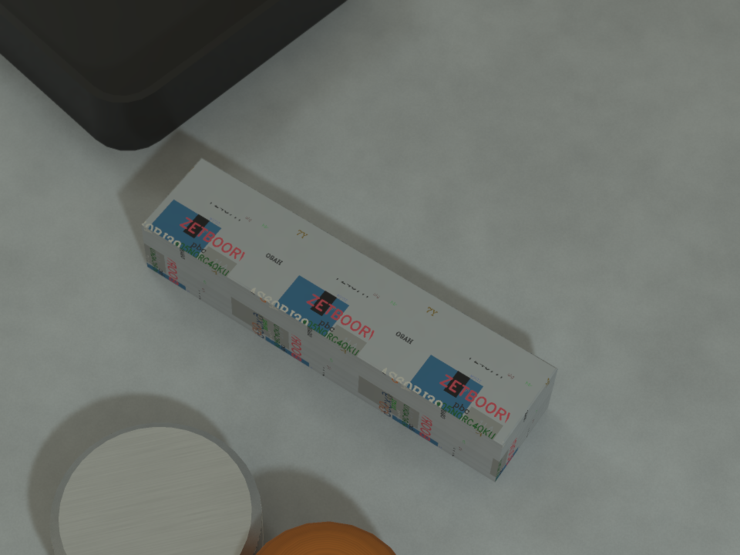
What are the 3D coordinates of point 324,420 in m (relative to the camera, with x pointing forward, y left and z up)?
(0.777, 0.020, -0.062)

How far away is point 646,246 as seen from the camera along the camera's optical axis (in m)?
0.83

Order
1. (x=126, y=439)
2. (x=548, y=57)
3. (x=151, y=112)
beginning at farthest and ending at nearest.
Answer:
(x=548, y=57) > (x=151, y=112) > (x=126, y=439)

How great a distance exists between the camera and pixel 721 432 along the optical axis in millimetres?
780

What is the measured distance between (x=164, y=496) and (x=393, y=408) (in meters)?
0.11

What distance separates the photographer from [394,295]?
76.7cm

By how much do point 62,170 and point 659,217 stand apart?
0.924ft

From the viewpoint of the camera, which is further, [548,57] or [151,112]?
[548,57]

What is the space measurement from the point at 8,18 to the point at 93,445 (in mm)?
226

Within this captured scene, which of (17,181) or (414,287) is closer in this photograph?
(414,287)

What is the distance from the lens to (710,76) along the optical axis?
88.1 cm

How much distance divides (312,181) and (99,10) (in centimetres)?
14.6

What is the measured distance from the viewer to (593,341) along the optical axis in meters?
0.80

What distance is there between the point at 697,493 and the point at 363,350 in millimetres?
156

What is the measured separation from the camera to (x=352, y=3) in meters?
0.90

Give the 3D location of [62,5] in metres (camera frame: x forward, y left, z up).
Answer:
(0.889, 0.153, 0.136)

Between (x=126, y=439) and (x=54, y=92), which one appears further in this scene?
(x=54, y=92)

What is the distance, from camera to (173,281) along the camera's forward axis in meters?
0.81

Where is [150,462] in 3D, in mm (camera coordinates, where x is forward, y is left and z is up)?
(725, 89, -75)

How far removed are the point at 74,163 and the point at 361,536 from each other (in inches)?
10.15

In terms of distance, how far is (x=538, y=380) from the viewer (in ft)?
2.45

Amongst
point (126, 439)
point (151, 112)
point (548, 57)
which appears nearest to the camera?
point (126, 439)

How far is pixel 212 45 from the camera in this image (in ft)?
2.74
